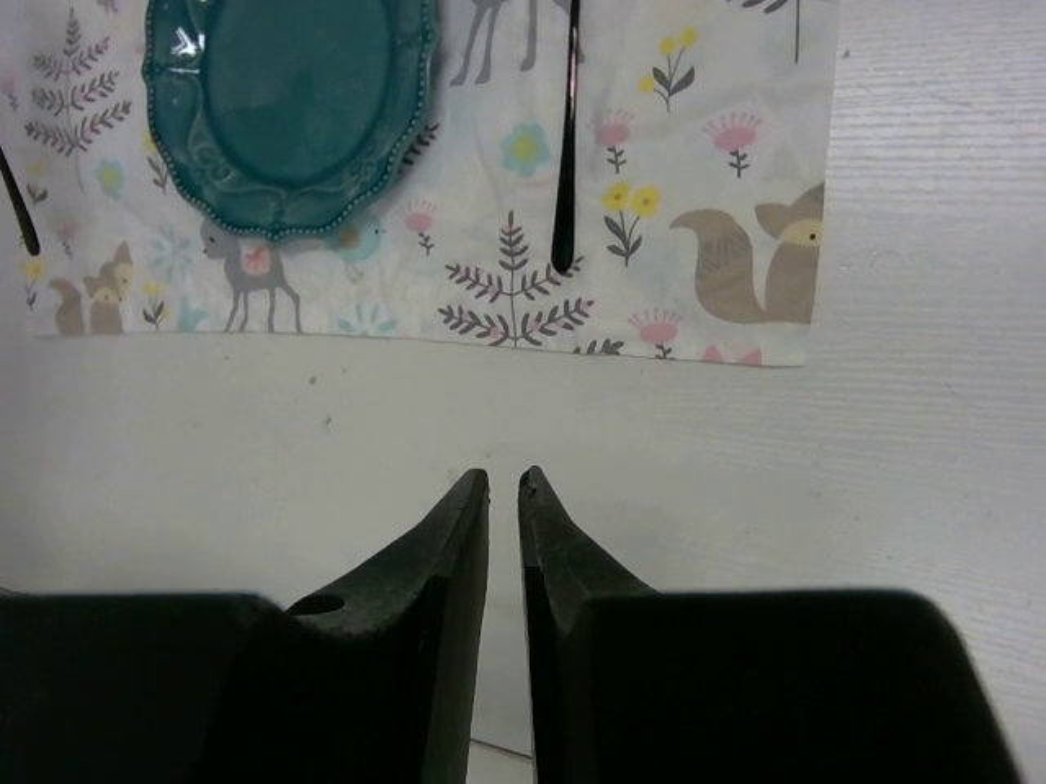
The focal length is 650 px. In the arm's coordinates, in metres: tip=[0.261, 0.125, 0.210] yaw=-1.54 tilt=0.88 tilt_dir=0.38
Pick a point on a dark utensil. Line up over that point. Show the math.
Dark utensil: pixel (564, 195)
Where the gripper would land: (661, 411)
Offset right in the image ~ -0.045 m
Offset up in the image ~ 0.107 m
Image right, in the arm's axes = (cos(yaw), sin(yaw)) = (cos(-1.54), sin(-1.54)) = (0.031, -1.000)
Image up, in the arm's axes = (-sin(yaw), cos(yaw)) = (1.000, 0.031)
Move = offset right * image right + offset up * image up = -0.045 * (0.031, -1.000) + 0.107 * (1.000, 0.031) = (0.106, 0.048) m
Target = tip + move = (0.261, 0.125) + (0.106, 0.048) = (0.367, 0.173) m
Length of the move = sqrt(0.106**2 + 0.048**2) = 0.116 m
Lined up before the move (within 0.02 m)? 0.116 >= 0.02, so no
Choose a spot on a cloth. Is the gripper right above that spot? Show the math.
Cloth: pixel (706, 93)
Where the gripper would land: (661, 411)
Offset right in the image ~ 0.023 m
Offset up in the image ~ 0.145 m
Image right, in the arm's axes = (cos(yaw), sin(yaw)) = (cos(-1.54), sin(-1.54)) = (0.031, -1.000)
Image up, in the arm's axes = (-sin(yaw), cos(yaw)) = (1.000, 0.031)
Move = offset right * image right + offset up * image up = 0.023 * (0.031, -1.000) + 0.145 * (1.000, 0.031) = (0.146, -0.019) m
Target = tip + move = (0.261, 0.125) + (0.146, -0.019) = (0.407, 0.106) m
Length of the move = sqrt(0.146**2 + (-0.019)**2) = 0.147 m
Lined up (within 0.02 m)? 0.147 >= 0.02, so no
